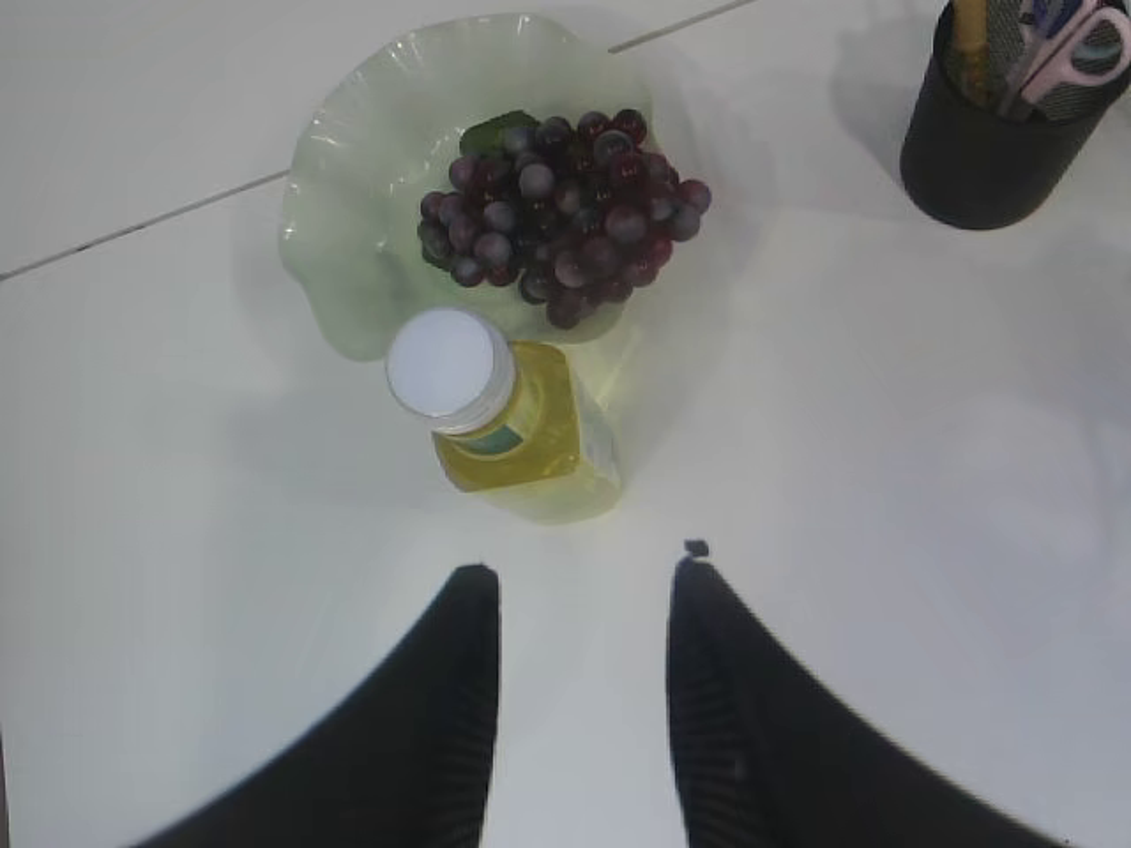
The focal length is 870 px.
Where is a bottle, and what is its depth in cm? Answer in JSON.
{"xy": [515, 433], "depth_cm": 32.2}
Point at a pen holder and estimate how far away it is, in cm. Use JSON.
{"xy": [990, 143], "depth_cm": 38.9}
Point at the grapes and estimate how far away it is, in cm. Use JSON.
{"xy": [566, 216], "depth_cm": 43.8}
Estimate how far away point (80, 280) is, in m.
0.584
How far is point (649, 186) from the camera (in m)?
0.408
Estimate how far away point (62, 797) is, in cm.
49.0
